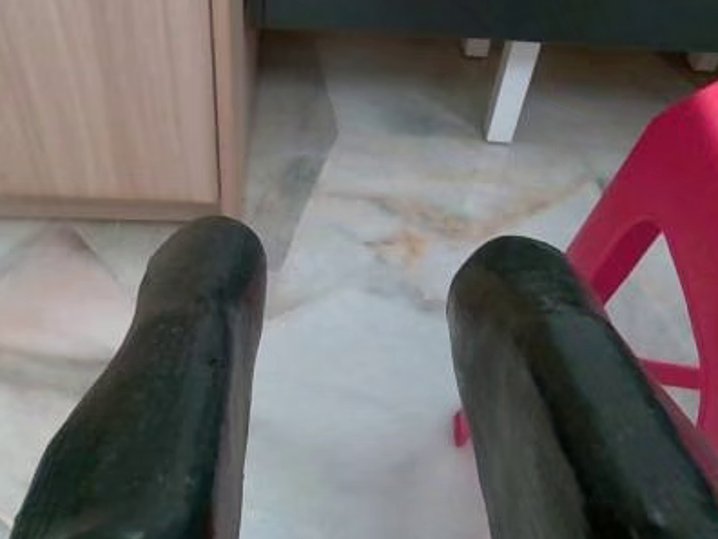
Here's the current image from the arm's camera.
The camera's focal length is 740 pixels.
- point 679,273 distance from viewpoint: 0.39 meters
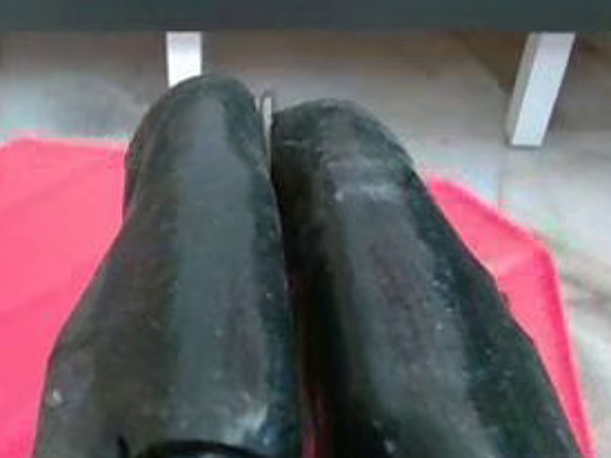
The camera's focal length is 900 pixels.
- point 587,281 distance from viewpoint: 0.97 meters
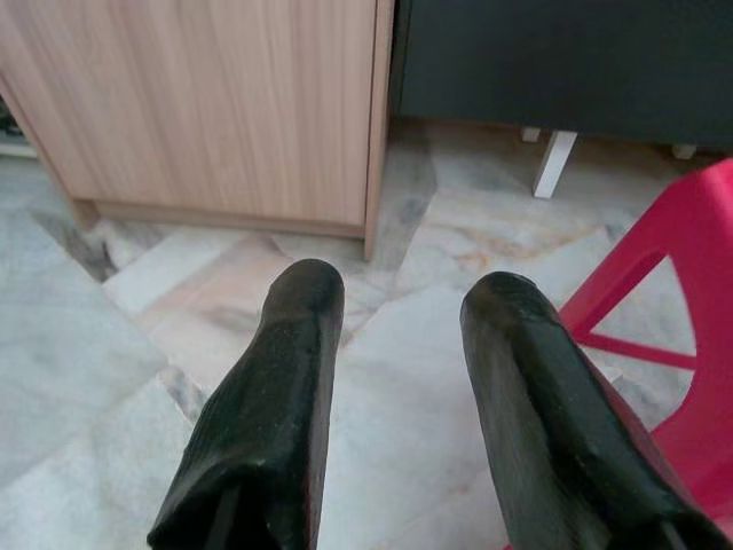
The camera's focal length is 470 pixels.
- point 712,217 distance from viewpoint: 0.35 meters
